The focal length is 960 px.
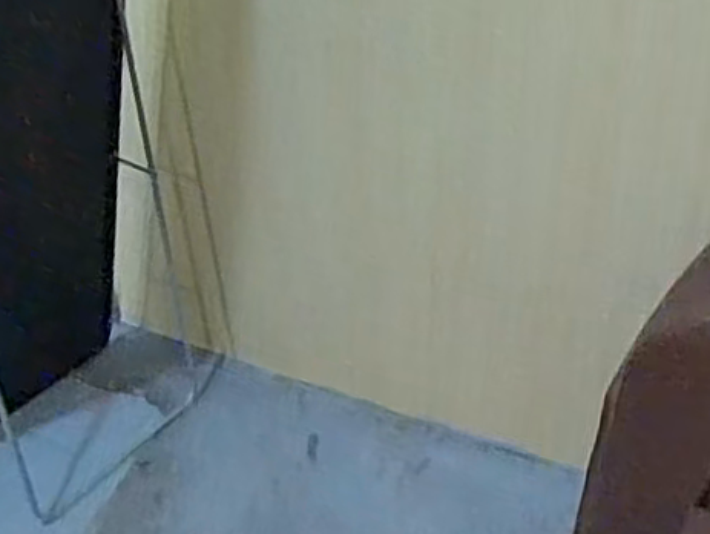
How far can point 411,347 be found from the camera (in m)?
1.689

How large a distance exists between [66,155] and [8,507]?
59.3 centimetres

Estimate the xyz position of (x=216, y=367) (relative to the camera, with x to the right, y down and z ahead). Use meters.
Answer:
(-0.266, 0.193, 1.864)

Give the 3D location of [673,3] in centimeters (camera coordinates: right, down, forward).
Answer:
(42.6, -35.1, 127.5)

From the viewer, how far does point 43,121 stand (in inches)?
62.94

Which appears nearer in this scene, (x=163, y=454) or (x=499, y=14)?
(x=499, y=14)

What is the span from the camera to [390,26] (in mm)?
1542

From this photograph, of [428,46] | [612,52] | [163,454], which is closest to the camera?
[612,52]

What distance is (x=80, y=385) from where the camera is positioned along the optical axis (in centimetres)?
183.8

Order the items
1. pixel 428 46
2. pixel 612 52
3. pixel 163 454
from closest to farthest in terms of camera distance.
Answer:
1. pixel 612 52
2. pixel 428 46
3. pixel 163 454

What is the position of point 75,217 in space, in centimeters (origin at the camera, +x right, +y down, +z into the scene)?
(-50.7, -9.1, 175.2)

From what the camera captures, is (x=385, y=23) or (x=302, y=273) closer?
(x=385, y=23)

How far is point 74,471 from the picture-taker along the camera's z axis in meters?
1.642

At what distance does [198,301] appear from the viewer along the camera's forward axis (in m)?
1.866

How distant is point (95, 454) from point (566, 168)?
93.2 cm

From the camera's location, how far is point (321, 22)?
160.2 centimetres

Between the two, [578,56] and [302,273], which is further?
[302,273]

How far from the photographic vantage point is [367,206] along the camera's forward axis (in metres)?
1.689

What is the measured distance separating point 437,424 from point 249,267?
47.1cm

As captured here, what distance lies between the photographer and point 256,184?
1.784 meters

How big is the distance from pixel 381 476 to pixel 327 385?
230 mm

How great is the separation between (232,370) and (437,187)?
0.558 metres

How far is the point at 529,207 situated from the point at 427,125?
8.52 inches
